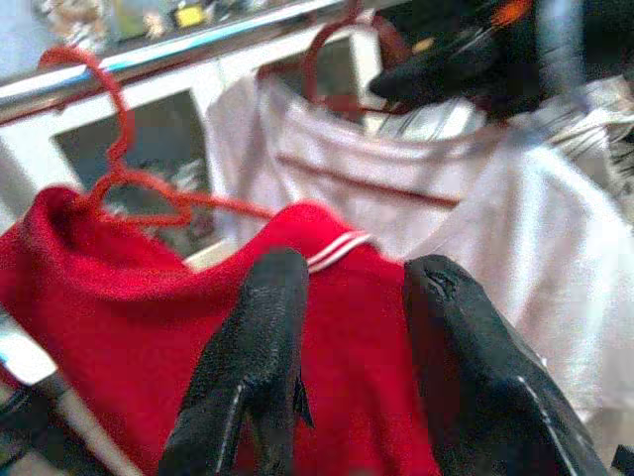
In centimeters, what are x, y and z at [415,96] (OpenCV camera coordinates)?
(6.0, -9.0, 25.6)

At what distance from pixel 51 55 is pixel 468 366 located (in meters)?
0.245

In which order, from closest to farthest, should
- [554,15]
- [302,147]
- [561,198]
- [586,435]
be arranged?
[586,435] < [554,15] < [561,198] < [302,147]

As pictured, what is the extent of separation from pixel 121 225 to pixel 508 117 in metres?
0.256

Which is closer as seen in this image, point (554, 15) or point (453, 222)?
point (554, 15)

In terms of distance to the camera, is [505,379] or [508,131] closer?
[505,379]

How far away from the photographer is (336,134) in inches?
12.96

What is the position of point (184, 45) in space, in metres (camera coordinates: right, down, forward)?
(-0.079, -0.112, 0.230)

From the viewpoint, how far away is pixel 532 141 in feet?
0.800

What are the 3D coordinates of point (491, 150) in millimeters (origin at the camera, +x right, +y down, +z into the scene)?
(113, -58, 264)

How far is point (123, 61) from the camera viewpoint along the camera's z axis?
0.724 ft

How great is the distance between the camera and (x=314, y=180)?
1.202 feet

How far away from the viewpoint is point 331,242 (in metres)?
0.191

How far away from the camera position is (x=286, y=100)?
13.62 inches

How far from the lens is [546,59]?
19.0cm

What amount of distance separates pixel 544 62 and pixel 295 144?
0.212 meters

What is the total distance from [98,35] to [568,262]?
99.4cm

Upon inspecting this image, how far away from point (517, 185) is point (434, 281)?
0.207 meters

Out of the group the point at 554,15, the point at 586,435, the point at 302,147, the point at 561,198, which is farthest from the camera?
the point at 302,147

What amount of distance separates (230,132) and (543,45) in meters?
0.289

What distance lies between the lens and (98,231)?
26.5 cm

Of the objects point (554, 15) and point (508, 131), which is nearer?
point (554, 15)

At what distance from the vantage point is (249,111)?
376mm
